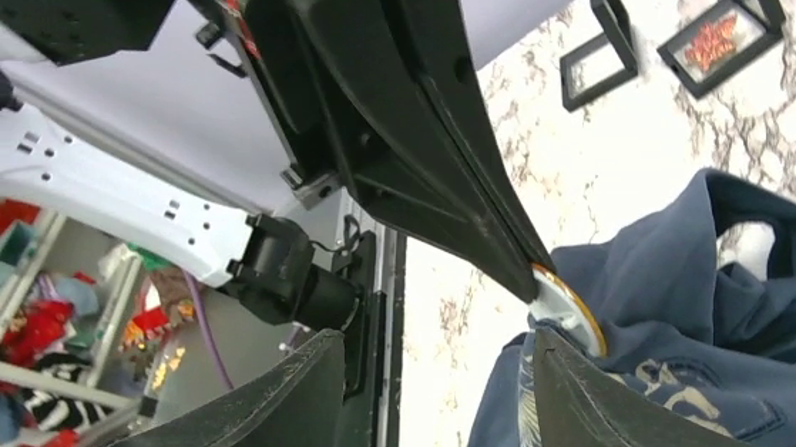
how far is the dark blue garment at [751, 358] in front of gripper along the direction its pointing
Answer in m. 0.037 meters
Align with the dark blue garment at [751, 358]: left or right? right
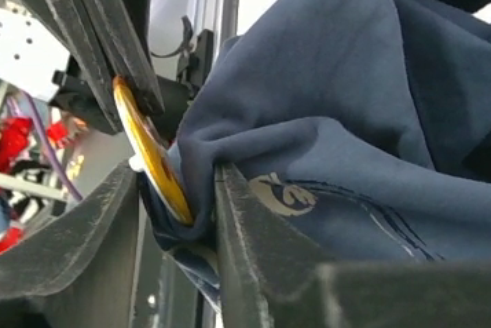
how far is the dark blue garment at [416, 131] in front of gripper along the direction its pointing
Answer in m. 0.015 meters
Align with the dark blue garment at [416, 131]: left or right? right
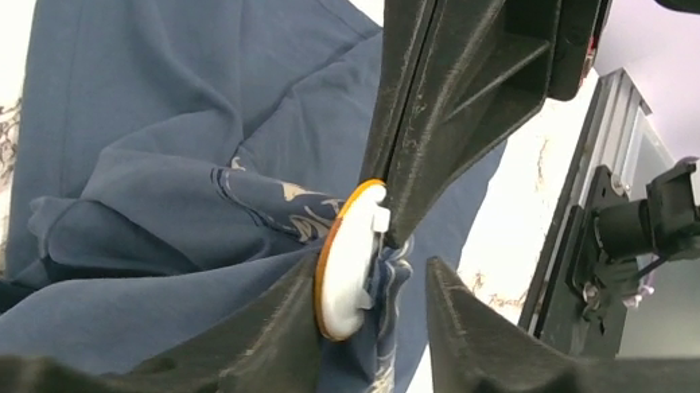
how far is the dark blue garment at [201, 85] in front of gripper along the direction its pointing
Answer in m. 0.179 meters
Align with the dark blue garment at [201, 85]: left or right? left
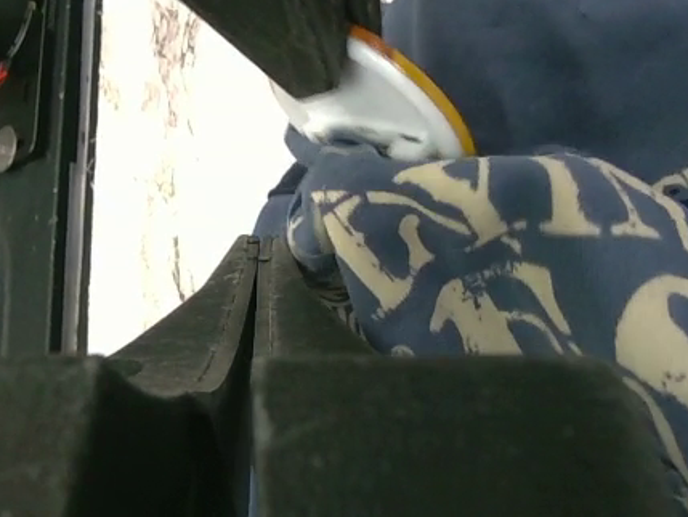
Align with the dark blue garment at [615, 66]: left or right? right
